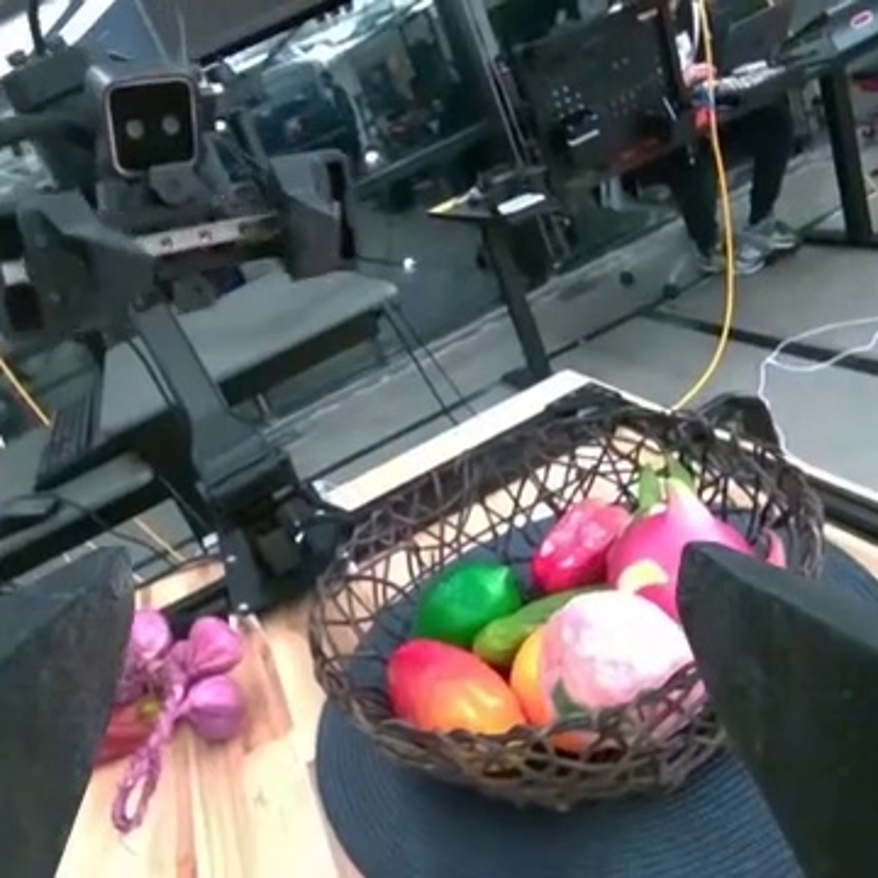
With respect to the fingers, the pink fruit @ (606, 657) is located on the right.
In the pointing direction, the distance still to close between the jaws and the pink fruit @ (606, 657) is 8.3 inches.
